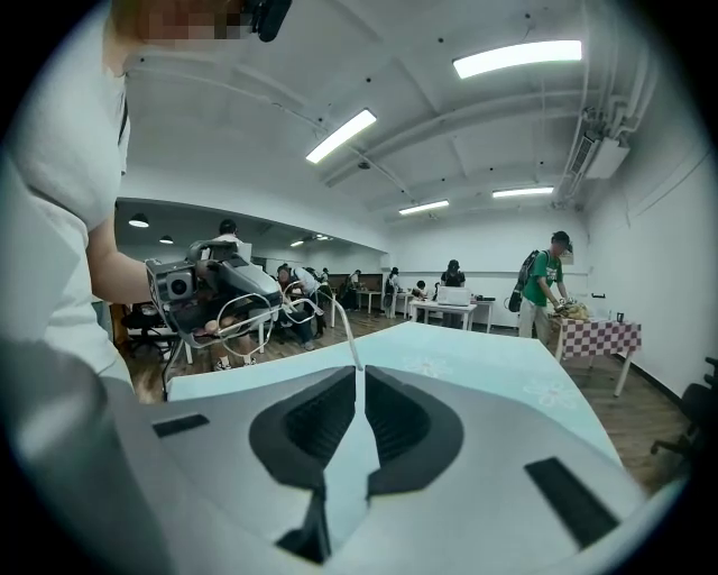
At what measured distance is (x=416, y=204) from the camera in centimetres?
416.2

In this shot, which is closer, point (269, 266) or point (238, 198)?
point (238, 198)

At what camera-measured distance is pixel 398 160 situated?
300.5 cm

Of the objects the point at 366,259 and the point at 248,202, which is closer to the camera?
the point at 248,202

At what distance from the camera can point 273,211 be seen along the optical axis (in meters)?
3.118

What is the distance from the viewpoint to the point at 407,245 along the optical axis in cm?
534.9

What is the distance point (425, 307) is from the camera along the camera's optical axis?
2.355 meters

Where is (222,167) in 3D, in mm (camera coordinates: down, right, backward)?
(-2141, -2448, -2219)

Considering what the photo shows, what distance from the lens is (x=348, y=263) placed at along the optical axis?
20.082ft

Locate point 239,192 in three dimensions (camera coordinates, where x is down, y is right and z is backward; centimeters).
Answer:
(-174.4, -220.8, -256.6)

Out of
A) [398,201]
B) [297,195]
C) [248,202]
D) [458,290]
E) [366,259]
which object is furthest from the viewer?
[366,259]

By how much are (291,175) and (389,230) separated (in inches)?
148.33

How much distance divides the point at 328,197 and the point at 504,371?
456.9 cm

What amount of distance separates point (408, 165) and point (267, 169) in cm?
296.1

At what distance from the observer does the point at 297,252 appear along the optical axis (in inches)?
228.63

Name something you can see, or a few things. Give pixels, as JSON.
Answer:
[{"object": "lenses", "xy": [249, 310]}]

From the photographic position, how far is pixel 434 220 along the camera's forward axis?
4.677m

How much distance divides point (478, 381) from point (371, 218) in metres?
5.439
